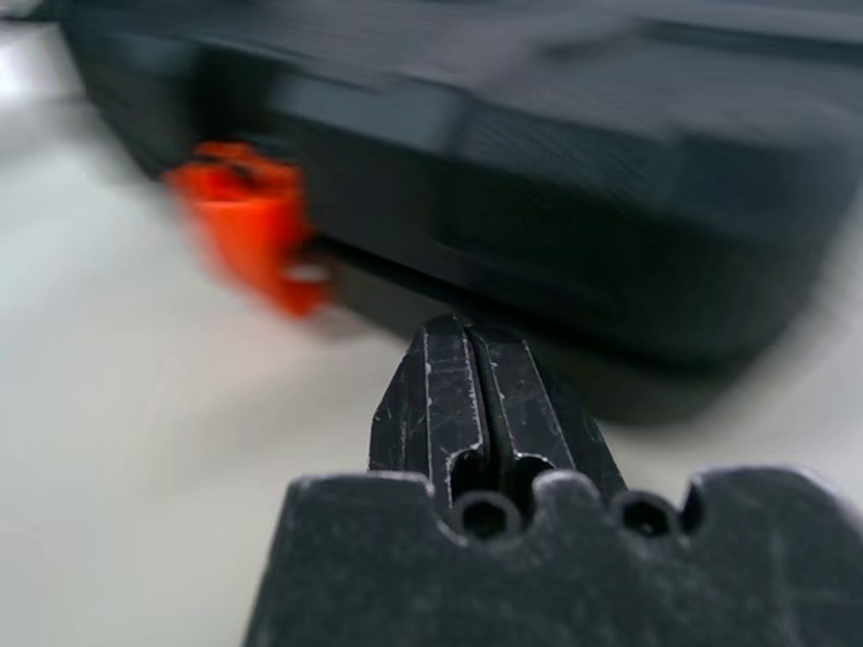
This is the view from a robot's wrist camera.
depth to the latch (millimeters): 114
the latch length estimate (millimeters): 46
